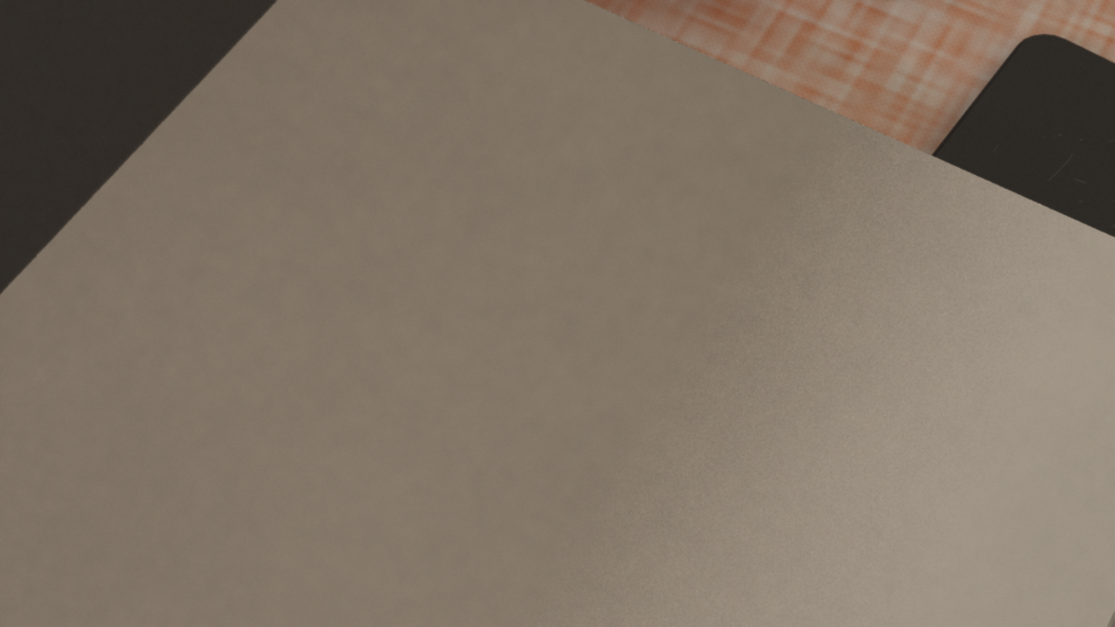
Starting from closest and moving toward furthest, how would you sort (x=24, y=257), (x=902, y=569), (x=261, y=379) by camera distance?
(x=902, y=569)
(x=261, y=379)
(x=24, y=257)

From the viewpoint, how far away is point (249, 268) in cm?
39.9

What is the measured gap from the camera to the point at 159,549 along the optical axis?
0.360 meters

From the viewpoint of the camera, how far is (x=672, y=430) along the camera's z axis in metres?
0.374

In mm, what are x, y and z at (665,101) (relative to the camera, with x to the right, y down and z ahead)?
(27, -54, 424)

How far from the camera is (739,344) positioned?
0.385m

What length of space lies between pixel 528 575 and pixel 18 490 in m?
0.114

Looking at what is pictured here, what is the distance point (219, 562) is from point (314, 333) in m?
0.060

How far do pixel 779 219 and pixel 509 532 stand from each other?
10.4cm

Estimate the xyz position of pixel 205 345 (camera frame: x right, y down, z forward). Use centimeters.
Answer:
(-8.1, 0.7, 38.7)

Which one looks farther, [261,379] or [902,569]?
[261,379]

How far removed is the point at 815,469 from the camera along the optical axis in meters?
0.368

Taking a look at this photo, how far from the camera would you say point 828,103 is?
19.11 inches

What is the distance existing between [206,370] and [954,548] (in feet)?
0.561

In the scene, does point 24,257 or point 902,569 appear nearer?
point 902,569

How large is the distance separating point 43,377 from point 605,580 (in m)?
0.137

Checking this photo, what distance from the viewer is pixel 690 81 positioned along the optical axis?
428mm

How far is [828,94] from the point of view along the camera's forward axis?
1.599 feet

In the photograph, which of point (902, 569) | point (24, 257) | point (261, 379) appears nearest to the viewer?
point (902, 569)

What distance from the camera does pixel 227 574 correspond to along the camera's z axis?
35.7 centimetres

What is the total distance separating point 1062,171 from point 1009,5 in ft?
0.228

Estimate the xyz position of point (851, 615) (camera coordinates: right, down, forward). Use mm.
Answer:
(61, 63, 350)
